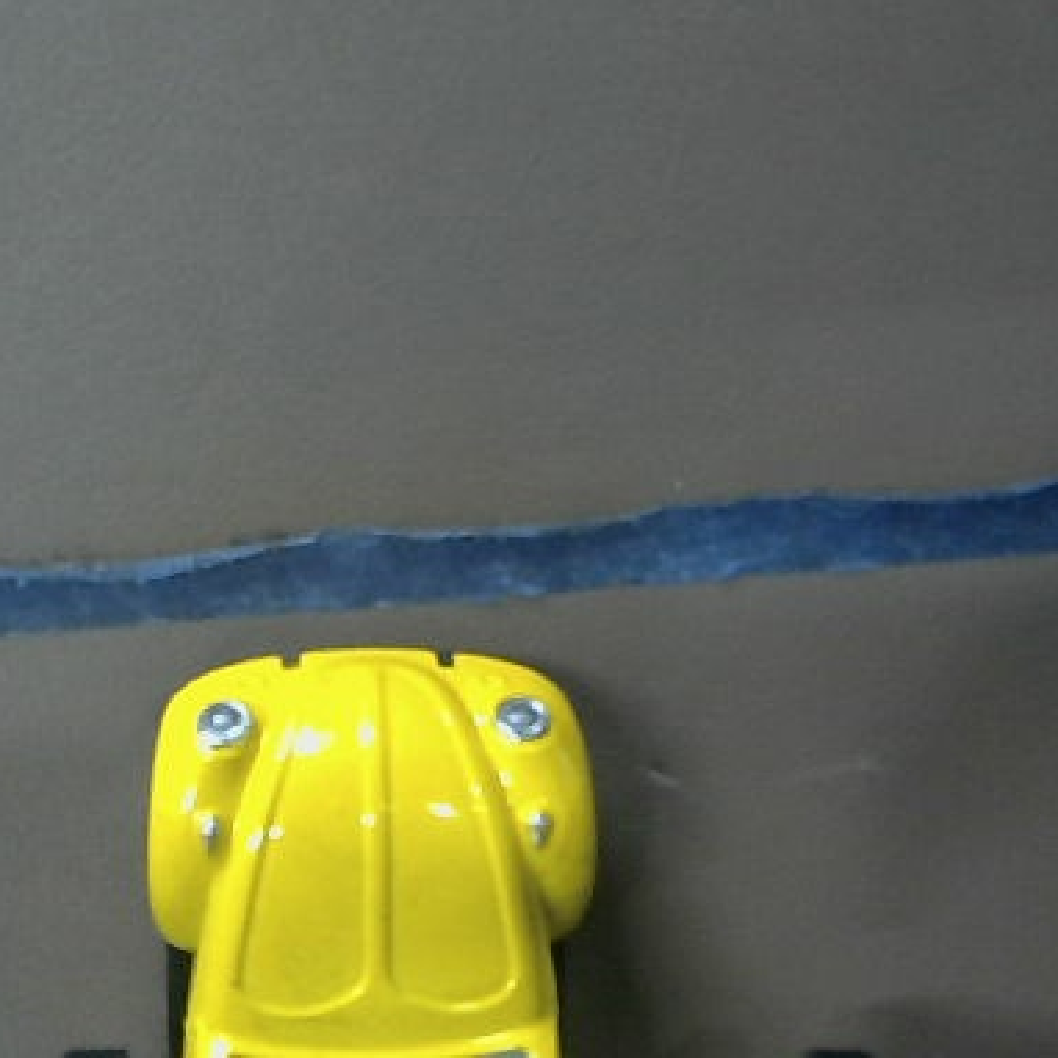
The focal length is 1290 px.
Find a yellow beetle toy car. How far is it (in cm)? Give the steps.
Position in the image: (369, 835)
Edge pixels: (148, 853), (594, 853)
Span in pixels = 594 − 148 = 446 px
Real span ≈ 4.6 cm
Depth = focal length × real span ÷ span in pixels = 1290 × 4.6 ÷ 446 = 13.3 cm
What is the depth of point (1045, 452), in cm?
15.4
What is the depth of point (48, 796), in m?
0.151
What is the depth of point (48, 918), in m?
0.153
